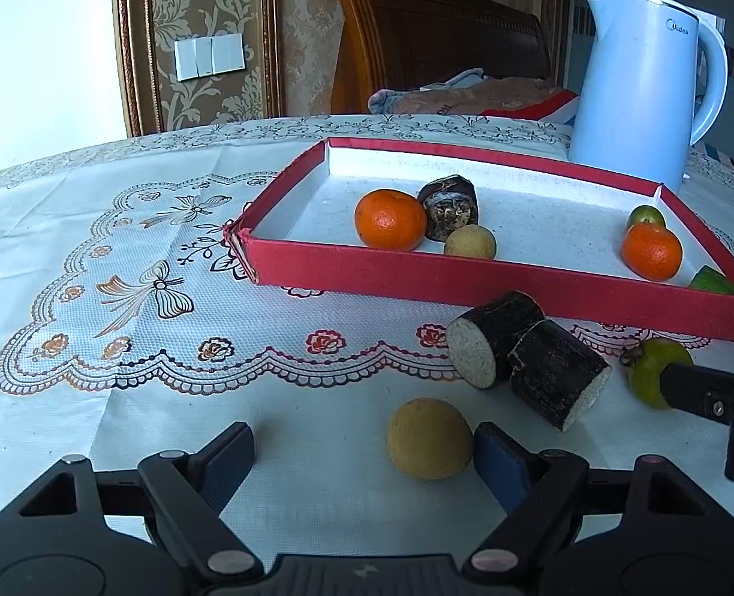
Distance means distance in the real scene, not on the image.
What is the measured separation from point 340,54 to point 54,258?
111.4cm

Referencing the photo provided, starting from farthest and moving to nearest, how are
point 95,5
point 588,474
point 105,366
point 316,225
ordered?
point 95,5 > point 316,225 > point 105,366 > point 588,474

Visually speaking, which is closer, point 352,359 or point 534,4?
point 352,359

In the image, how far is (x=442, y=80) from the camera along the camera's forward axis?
144.3cm

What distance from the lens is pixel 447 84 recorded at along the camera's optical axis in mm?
1419

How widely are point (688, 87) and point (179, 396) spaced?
557 mm

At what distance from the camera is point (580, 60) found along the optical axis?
9.726 ft

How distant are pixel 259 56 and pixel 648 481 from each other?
43.76 inches

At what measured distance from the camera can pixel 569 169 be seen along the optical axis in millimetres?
359

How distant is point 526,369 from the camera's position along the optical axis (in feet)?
0.544

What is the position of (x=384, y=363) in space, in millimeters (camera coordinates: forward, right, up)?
(201, 8, -29)

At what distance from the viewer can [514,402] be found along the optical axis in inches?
7.09

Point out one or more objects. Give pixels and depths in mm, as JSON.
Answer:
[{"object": "kettle", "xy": [644, 84], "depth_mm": 376}, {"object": "longan", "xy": [429, 437], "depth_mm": 142}, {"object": "red tray", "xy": [489, 282], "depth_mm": 219}]

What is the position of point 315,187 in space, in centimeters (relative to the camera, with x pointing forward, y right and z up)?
(35.9, -4.2, 9.0)

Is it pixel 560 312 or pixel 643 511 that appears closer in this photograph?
pixel 643 511

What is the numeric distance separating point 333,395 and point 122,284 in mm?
163

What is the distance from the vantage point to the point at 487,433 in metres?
0.125

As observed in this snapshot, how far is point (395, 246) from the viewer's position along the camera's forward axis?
0.869 ft
